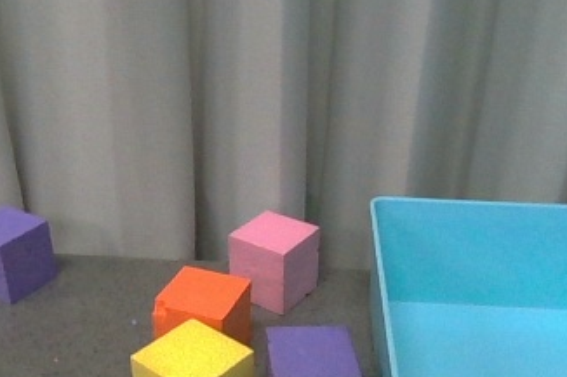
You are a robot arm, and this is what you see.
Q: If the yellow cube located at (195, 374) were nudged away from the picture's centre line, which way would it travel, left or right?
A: left
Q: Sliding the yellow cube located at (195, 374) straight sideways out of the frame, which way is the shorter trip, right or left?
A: left
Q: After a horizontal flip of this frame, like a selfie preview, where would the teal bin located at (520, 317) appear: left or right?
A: left
